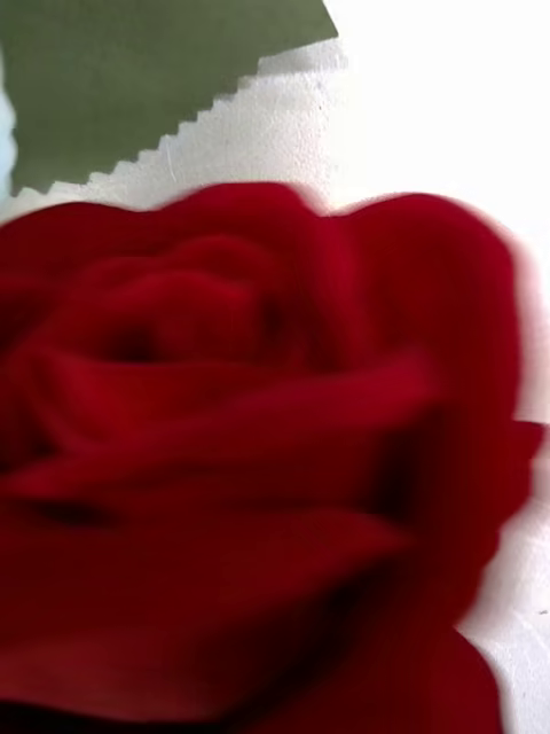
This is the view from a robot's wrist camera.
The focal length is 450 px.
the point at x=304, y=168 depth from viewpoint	3.0in
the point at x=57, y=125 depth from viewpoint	3.0in
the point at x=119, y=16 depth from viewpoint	2.8in
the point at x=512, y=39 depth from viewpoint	2.7in
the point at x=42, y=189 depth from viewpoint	3.2in
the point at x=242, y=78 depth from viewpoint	2.8in
